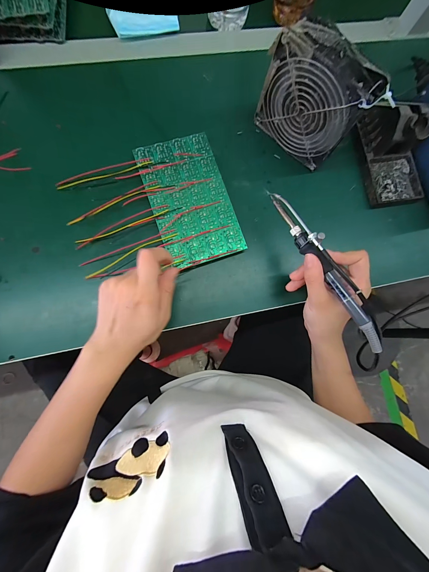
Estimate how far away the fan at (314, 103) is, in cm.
30.8
